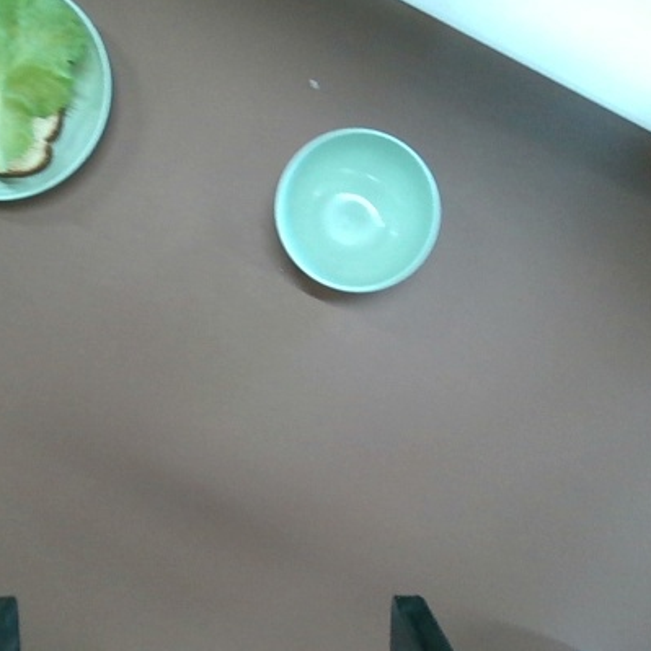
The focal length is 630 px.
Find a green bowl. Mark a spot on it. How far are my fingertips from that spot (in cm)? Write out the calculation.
Where the fingertips would meet: at (207, 610), depth ~ 16.4 cm
Green bowl: at (359, 199), depth ~ 55.8 cm
Forward = object depth - fingertip depth = 55.8 - 16.4 = 39.4 cm
Right of the fingertips ~ 11.0 cm
Down from the fingertips ~ -21.4 cm
Distance = sqrt(forward**2 + right**2 + down**2) = sqrt(39.4**2 + 11.0**2 + (-21.4)**2) = 46.2 cm
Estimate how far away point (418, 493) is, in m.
0.581
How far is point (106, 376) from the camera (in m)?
0.585
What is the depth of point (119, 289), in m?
0.583
